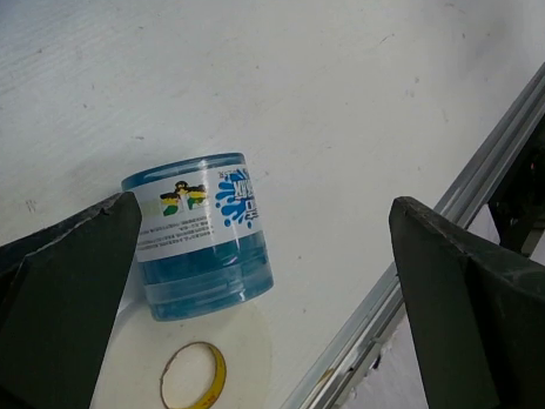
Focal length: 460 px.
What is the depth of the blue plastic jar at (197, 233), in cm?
21.0
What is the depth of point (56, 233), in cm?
10.8
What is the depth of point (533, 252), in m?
0.548
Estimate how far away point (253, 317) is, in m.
0.291
